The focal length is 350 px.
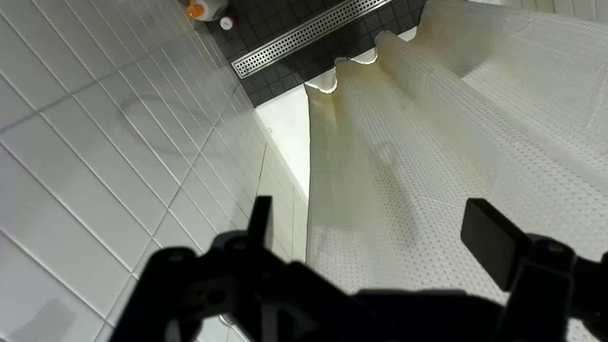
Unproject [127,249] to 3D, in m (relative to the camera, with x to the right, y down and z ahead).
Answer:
(-0.250, 0.111, 0.492)

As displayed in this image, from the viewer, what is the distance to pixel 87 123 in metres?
0.526

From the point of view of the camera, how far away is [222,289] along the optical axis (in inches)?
4.41

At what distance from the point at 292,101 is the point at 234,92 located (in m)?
0.234

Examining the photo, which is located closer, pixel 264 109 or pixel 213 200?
pixel 213 200

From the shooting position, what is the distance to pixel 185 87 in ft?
2.847

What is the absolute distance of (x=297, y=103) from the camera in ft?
4.344

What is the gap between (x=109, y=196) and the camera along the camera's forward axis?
1.655 feet

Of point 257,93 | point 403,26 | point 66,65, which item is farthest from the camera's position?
point 257,93

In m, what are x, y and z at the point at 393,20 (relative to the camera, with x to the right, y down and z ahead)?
(0.305, -0.516, 1.193)

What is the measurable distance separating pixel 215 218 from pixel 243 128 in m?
0.465

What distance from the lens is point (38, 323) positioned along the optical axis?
1.145 ft

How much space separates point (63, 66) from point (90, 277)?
12.78 inches

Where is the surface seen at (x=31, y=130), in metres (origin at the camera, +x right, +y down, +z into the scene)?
(-0.341, -0.051, 0.435)

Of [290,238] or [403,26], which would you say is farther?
[403,26]

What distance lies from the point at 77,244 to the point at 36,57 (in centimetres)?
27.4

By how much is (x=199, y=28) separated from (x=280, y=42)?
0.272 meters

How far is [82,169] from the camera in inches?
18.94

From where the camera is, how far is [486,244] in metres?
0.141

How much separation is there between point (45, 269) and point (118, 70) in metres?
0.406

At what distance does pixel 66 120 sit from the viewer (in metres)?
0.493

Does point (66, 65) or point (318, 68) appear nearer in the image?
point (66, 65)

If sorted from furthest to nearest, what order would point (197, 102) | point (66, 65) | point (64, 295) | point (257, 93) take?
point (257, 93), point (197, 102), point (66, 65), point (64, 295)
